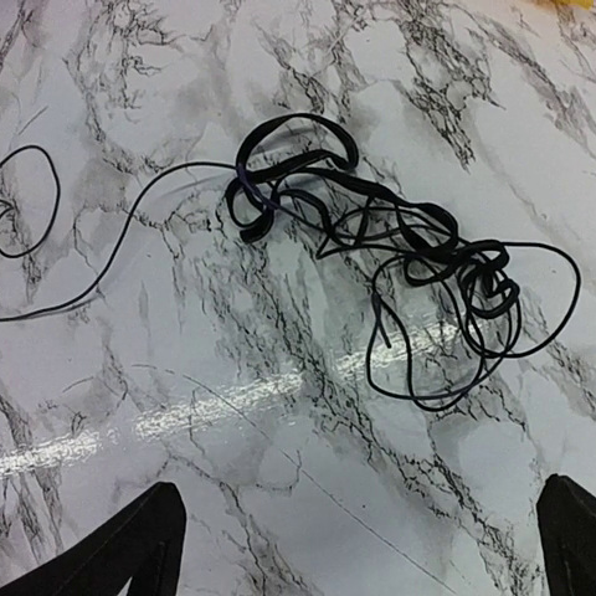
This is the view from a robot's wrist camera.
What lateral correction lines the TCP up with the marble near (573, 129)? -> 14.5 centimetres to the right, roughly.
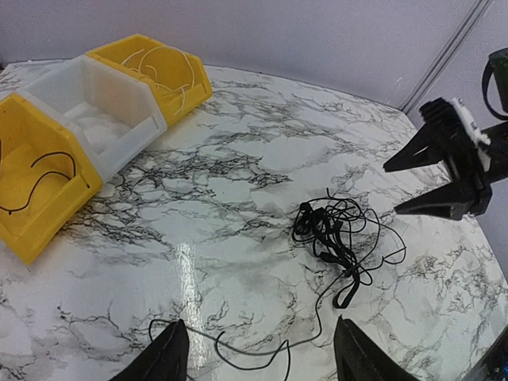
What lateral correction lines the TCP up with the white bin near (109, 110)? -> 22.4 centimetres to the left, roughly.
